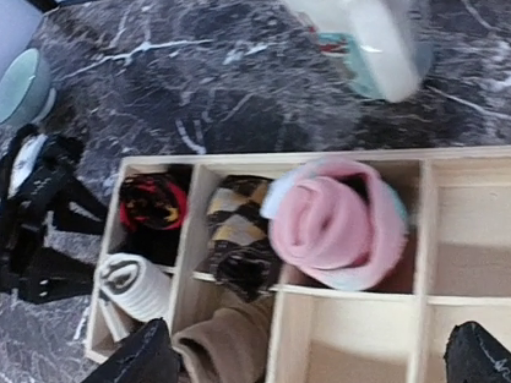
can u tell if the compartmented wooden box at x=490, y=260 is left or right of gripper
Right.
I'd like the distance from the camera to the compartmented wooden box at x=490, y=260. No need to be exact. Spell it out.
Twenty-three centimetres.
